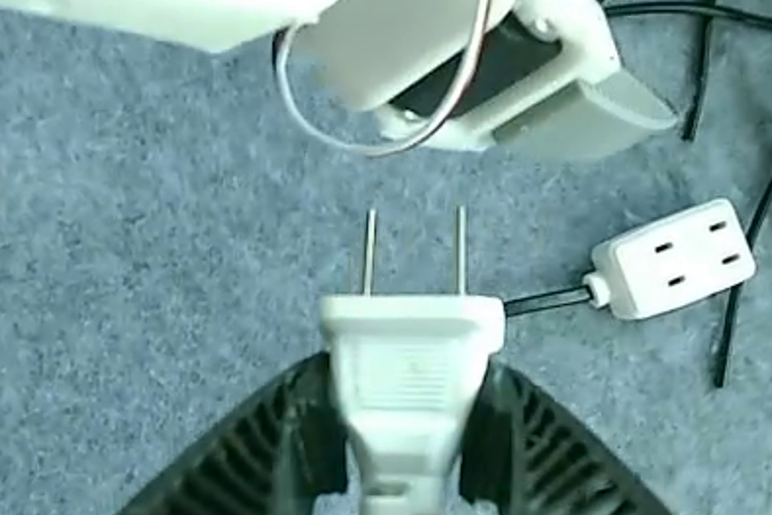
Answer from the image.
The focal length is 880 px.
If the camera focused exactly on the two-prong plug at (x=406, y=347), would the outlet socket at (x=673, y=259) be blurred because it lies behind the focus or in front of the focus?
behind the focus
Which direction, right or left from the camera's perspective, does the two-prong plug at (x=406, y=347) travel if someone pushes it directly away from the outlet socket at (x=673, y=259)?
left
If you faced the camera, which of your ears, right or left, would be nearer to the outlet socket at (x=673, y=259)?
left
